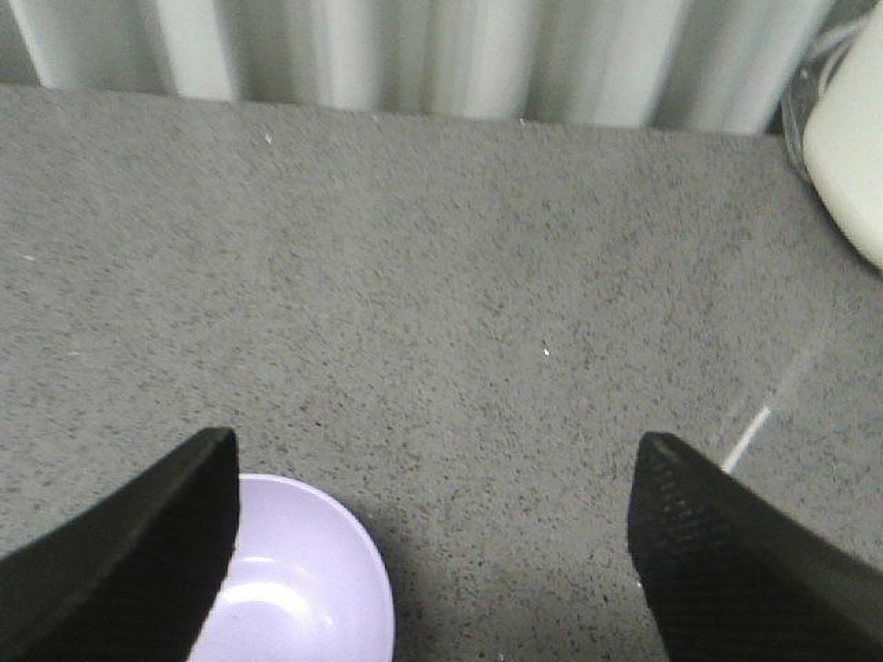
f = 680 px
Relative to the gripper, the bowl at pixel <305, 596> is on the left.
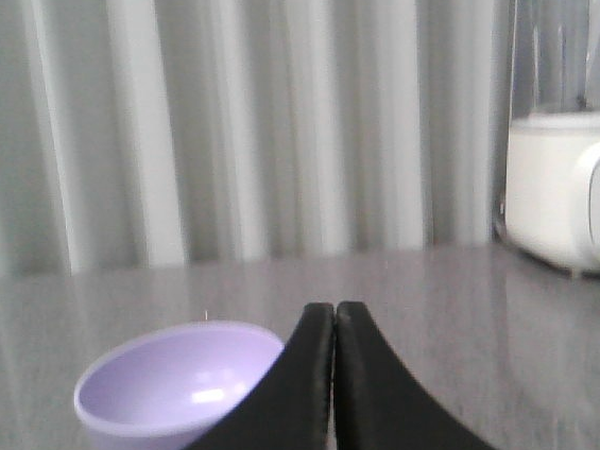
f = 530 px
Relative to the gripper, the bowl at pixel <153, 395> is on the left.
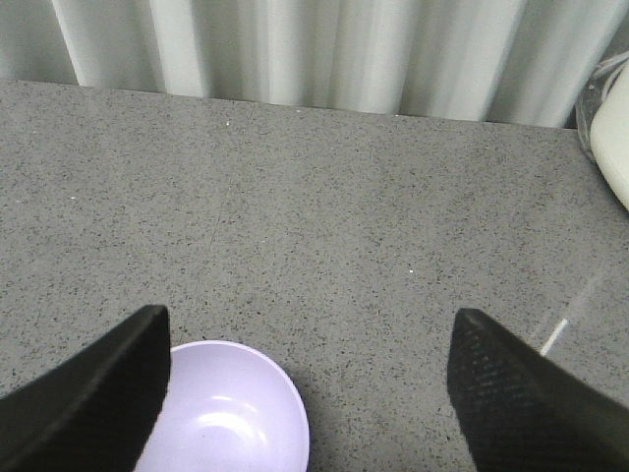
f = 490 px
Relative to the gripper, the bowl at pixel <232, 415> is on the left.
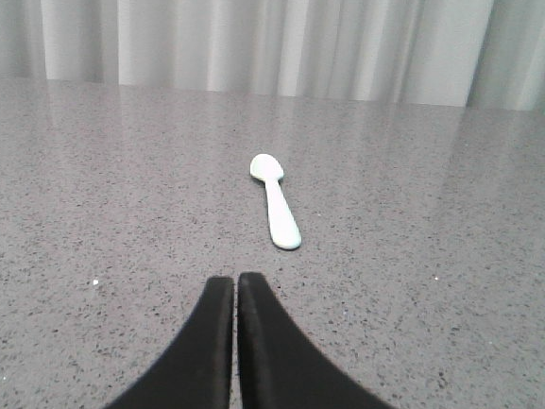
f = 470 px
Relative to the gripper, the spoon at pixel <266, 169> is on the right.
